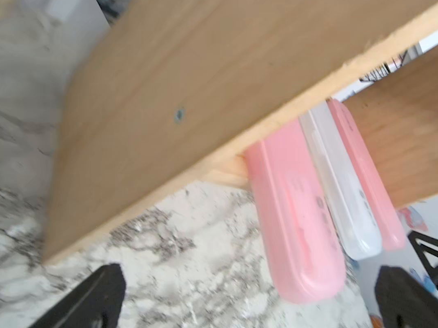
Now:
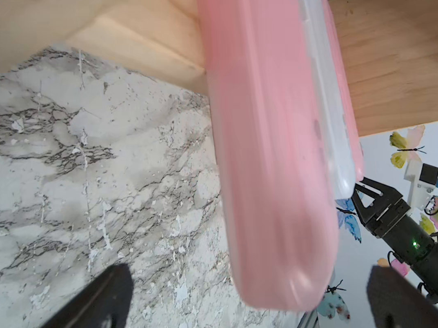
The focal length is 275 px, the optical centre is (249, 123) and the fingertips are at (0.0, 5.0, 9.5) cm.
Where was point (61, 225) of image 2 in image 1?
[163, 301]
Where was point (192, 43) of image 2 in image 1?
[242, 167]
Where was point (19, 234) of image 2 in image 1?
[140, 306]
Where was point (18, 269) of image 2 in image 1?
out of view
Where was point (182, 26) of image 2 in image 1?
[235, 163]
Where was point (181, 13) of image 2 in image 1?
[236, 156]
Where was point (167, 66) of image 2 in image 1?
[230, 179]
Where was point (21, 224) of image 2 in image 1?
[140, 298]
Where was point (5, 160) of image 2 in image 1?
[132, 251]
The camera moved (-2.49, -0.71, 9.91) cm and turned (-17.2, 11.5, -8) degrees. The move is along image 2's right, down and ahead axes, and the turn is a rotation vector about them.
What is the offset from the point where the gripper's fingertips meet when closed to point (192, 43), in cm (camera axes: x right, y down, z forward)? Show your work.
Match in image 1: (242, 167)
Lens distortion: small, but non-square pixels can throw off triangulation
Estimated depth ~ 8.3 cm
Right of the camera = (x - centre x) * depth / focal length = (192 - 249) * 8.3 / 275 = -1.7 cm
Down from the camera = (y - centre y) * depth / focal length = (43 - 123) * 8.3 / 275 = -2.4 cm
Offset = (right, down, depth) - fingertips = (-1.7, -2.4, 8.3) - (0.0, 5.0, 9.5) = (-1.7, -7.4, -1.2) cm
If I closed now, would that point be between the fingertips? no
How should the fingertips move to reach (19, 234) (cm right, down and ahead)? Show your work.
Match in image 1: (140, 306)
Lens distortion: small
With the camera's turn undone = (140, 306) rotated by (17.2, -11.5, 8) degrees = (71, 198)
Disparity in x = 71 - 19 = 52 px
Pixels from centre = 71 - 249 = -178 px
Depth = (focal length * move right - pixels from centre * move ahead) / disparity = (275 * (-2.49) - (-178) * 9.91) / 52 = (-684.75 - (-1763.98)) / 52 = 1079.23 / 52 = 20.8 cm
Right of the camera ~ -17.4 cm
Down from the camera ~ 7.9 cm
Offset = (right, down, depth) - fingertips = (-17.4, 7.9, 20.8) - (0.0, 5.0, 9.5) = (-17.4, 2.9, 11.3) cm
If I closed now, would that point be between the fingertips? no
